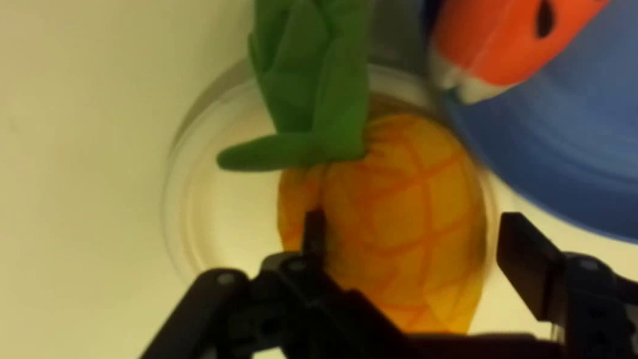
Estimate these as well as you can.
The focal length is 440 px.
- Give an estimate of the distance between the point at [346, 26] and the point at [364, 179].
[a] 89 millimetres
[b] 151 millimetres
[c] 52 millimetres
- [c] 52 millimetres
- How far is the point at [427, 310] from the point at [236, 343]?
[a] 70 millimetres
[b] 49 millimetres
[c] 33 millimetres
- [a] 70 millimetres
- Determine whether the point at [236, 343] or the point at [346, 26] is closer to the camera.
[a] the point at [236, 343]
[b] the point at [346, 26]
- [a] the point at [236, 343]
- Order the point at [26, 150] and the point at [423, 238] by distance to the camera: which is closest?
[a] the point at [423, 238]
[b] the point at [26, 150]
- [a] the point at [423, 238]
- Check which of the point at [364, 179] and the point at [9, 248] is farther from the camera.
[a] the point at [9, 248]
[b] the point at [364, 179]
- [a] the point at [9, 248]
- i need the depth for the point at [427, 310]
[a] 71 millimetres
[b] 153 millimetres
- [b] 153 millimetres
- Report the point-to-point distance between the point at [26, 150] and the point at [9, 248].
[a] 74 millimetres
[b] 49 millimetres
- [a] 74 millimetres
